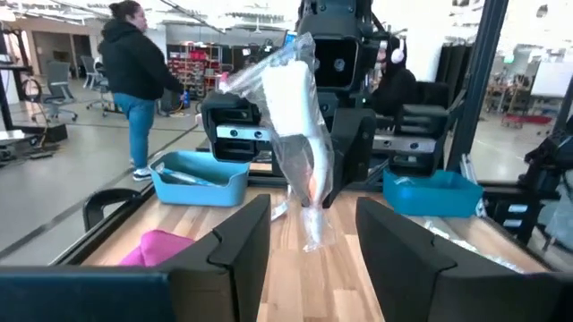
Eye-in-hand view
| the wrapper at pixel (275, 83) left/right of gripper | left |
